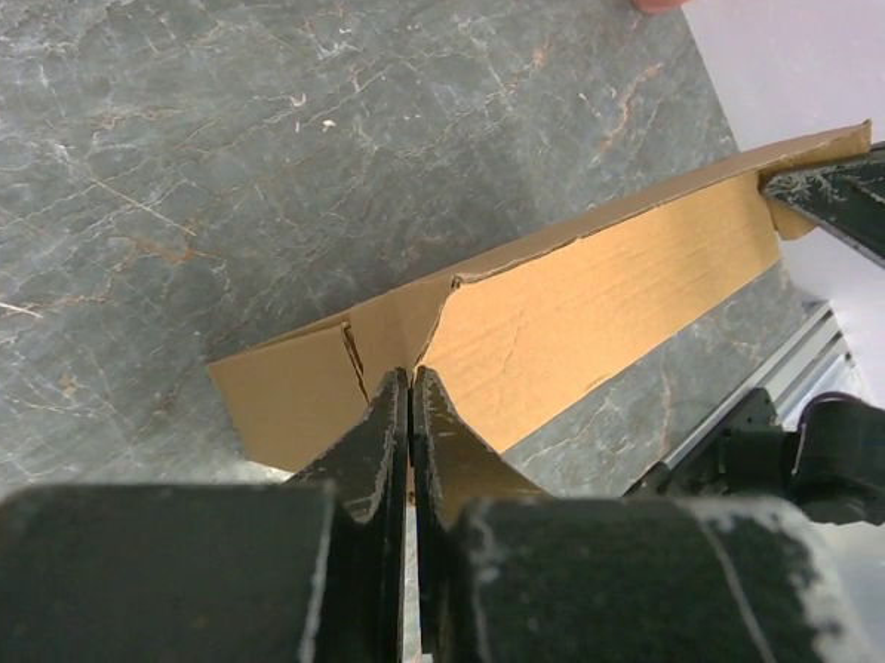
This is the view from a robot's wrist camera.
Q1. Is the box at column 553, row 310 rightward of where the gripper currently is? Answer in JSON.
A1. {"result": true}

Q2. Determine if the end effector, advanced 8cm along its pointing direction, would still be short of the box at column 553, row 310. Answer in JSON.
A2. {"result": false}

